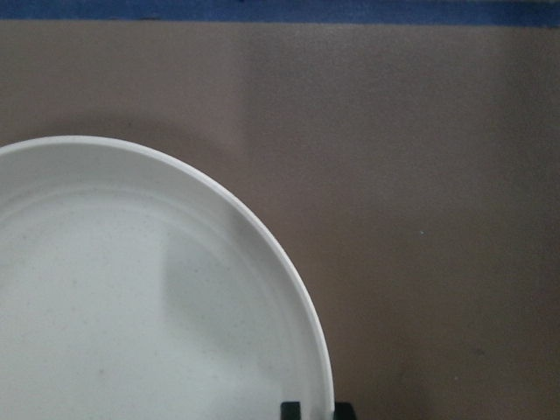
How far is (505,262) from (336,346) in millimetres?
78

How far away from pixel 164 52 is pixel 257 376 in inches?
5.73

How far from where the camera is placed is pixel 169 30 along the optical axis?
177mm

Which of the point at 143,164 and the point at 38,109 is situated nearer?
the point at 143,164

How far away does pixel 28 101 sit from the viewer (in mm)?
184

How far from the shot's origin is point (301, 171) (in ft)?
0.569

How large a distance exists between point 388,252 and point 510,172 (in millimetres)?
59

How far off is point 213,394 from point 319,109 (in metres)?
0.130

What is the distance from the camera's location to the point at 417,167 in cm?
16.9

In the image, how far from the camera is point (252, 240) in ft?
0.530

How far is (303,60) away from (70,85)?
0.345 ft

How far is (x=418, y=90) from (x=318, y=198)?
2.40 inches

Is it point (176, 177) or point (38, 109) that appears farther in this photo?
point (38, 109)

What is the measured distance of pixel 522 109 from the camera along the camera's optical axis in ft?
0.539

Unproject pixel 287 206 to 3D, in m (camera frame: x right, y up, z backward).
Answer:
(0.003, 0.001, -0.175)

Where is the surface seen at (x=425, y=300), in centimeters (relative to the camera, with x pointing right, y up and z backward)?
(6.1, -3.9, -17.0)

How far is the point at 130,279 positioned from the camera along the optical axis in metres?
0.176

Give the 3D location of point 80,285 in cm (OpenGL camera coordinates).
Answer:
(-8.8, -3.4, -17.8)

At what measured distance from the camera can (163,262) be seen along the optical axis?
0.174m

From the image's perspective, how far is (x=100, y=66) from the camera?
0.180 metres
